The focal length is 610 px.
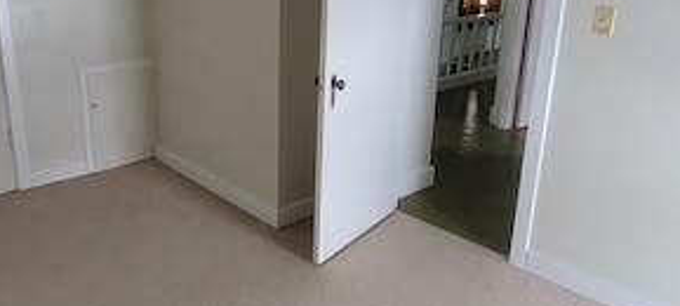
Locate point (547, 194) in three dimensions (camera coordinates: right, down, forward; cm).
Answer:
(87, 17, 276)

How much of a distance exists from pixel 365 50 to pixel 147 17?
1717 millimetres

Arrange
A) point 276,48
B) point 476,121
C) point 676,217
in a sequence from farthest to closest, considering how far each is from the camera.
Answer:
point 476,121, point 276,48, point 676,217

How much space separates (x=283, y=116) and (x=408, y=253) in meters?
0.90

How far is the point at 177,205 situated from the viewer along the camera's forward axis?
133 inches

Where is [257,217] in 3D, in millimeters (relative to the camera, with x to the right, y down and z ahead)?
(-462, 344, 3279)

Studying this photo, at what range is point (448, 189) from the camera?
3.75m

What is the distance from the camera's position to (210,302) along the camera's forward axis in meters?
2.54

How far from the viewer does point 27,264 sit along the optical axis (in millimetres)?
2702

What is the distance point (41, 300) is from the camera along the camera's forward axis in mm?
2467

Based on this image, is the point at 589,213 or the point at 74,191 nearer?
the point at 589,213

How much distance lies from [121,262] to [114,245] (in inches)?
6.7

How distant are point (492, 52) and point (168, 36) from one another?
3902mm

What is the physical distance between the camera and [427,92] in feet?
11.5

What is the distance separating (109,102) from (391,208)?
73.4 inches

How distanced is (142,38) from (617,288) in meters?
2.93

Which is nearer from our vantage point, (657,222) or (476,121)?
(657,222)

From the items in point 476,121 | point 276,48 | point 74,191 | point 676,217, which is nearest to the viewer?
point 676,217

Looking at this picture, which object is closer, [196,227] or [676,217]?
[676,217]

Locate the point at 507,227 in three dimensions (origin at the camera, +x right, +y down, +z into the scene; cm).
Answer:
(85, 38, 332)

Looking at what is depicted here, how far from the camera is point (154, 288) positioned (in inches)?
103

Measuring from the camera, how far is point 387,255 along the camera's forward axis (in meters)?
2.99

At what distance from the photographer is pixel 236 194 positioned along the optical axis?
3388 mm
